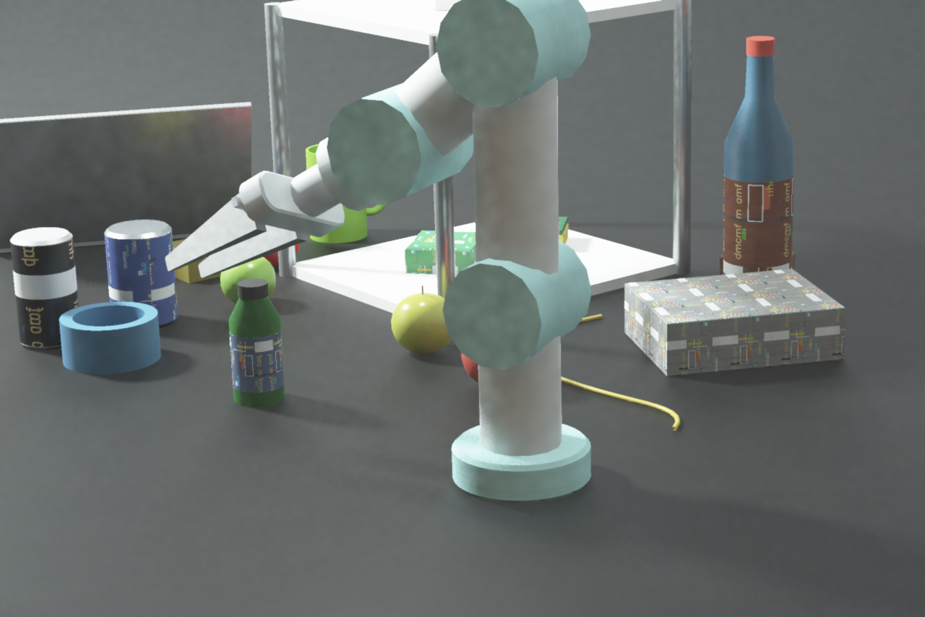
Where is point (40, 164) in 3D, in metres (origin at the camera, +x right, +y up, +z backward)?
(-0.518, 0.177, -2.543)

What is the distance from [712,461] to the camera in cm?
186.8

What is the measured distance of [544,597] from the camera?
160.2 cm

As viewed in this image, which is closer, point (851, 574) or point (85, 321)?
point (851, 574)

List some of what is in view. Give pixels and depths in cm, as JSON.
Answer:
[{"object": "can", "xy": [142, 266], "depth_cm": 227.3}, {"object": "bottle", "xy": [758, 173], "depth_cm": 224.4}]

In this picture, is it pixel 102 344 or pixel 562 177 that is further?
pixel 562 177

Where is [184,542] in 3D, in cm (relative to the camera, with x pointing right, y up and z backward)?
(-23.1, -19.5, -172.3)

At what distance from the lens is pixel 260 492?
1.827 meters

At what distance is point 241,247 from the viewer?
1943 millimetres

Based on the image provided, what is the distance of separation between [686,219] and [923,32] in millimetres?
1766

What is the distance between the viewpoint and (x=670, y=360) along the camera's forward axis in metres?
2.092

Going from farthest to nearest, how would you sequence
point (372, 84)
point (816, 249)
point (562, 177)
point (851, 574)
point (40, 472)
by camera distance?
point (372, 84)
point (562, 177)
point (816, 249)
point (40, 472)
point (851, 574)

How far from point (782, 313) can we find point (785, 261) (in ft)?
0.628

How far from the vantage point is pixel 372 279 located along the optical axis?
7.949 ft

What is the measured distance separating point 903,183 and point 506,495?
4.125ft

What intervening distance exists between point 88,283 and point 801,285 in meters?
0.859

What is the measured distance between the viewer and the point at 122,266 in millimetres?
2276

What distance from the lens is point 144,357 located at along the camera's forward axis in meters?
2.170
